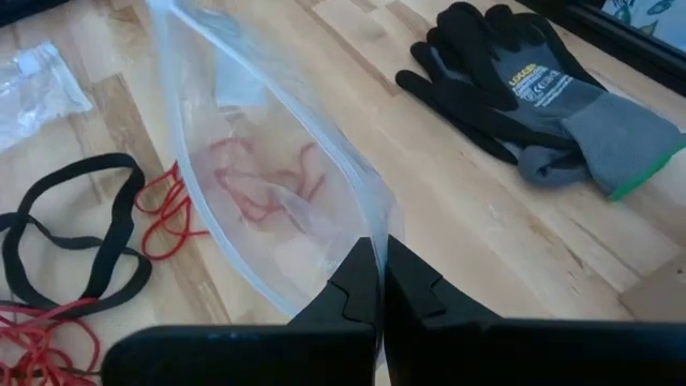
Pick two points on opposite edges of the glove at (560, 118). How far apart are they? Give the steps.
Physical size ≈ 21.0 cm
Edge pixels: (437, 27), (643, 179)
Size in the image = √((643 − 437)² + (179 − 27)²) = 256 px
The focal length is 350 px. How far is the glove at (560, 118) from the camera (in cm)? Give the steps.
Depth = focal length × physical size / size in the image = 350 × 21.0 / 256 = 28.7 cm
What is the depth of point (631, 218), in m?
0.244
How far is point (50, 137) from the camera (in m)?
0.336
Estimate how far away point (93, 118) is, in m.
0.344
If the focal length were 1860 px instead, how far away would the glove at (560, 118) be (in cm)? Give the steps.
Depth = focal length × physical size / size in the image = 1860 × 21.0 / 256 = 152.6 cm
